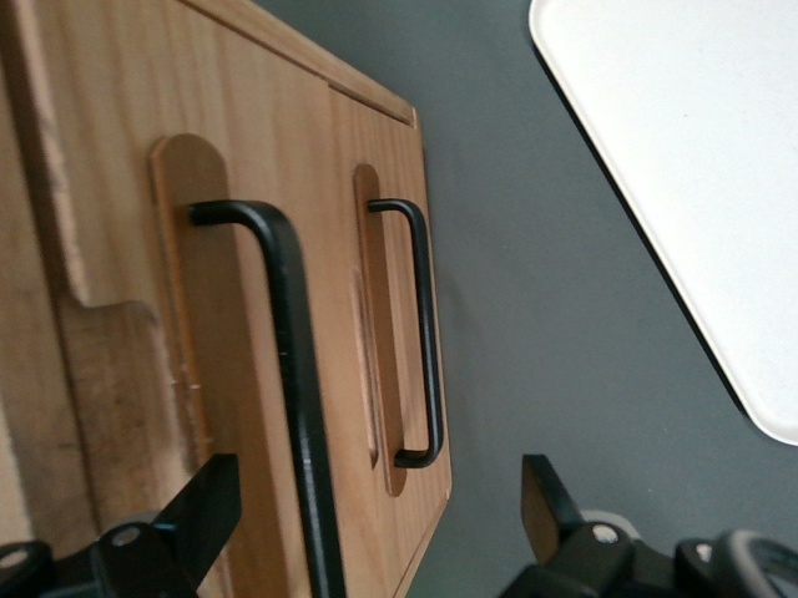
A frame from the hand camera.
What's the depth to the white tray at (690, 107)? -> ~13.0 in.
